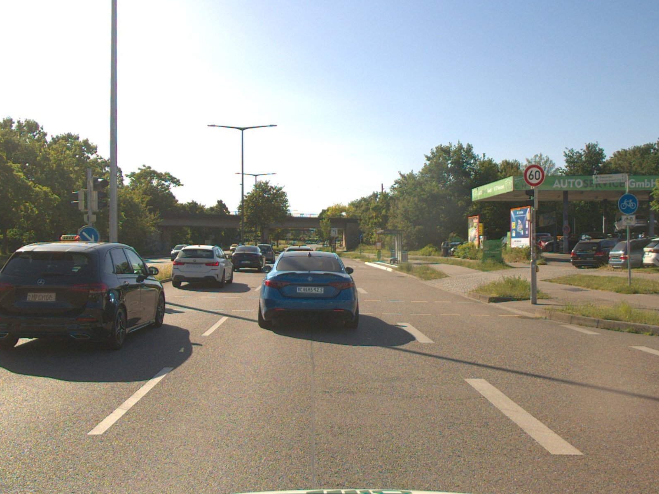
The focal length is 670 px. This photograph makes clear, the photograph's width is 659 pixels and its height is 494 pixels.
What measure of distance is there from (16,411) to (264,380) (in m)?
2.63

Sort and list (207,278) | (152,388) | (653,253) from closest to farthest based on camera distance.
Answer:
(152,388) → (207,278) → (653,253)

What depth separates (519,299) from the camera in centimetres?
1989

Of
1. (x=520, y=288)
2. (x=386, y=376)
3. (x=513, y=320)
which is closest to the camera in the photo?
(x=386, y=376)

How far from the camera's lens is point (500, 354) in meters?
9.86

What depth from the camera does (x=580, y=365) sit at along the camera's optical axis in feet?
29.5

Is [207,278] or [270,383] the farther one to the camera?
[207,278]

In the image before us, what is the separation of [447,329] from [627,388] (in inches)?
211

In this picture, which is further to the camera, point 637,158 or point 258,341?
point 637,158

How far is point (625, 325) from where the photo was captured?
13.1 metres

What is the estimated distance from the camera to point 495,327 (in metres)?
13.3

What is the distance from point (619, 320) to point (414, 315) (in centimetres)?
434

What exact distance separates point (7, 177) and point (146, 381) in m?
53.2

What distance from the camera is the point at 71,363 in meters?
8.67

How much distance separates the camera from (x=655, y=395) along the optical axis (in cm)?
714

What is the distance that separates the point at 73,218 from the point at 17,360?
210 feet

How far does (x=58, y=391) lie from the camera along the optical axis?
699cm

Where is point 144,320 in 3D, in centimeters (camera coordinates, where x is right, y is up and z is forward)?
(-342, -130, 1229)

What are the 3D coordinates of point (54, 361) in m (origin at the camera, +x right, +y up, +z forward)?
(-3.60, -1.43, 8.69)

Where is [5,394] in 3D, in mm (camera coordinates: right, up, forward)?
(-3333, -1451, 6832)

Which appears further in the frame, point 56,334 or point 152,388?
point 56,334

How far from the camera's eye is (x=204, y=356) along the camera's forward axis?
9229 mm

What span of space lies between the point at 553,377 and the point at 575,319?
6.79 meters
